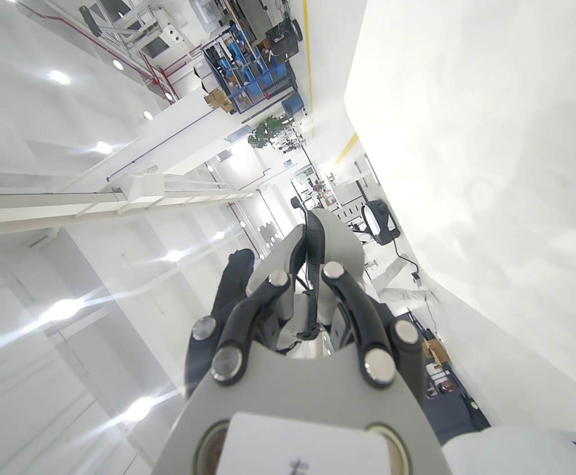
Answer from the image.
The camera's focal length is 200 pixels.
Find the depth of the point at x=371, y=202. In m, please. 3.058 meters
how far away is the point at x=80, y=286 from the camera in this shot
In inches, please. 150.1 inches
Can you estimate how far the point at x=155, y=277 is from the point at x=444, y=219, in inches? 236.6 inches
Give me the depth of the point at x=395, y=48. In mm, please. 297 millimeters
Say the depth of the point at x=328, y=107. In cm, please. 326.9 centimeters
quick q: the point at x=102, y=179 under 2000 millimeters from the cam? nope
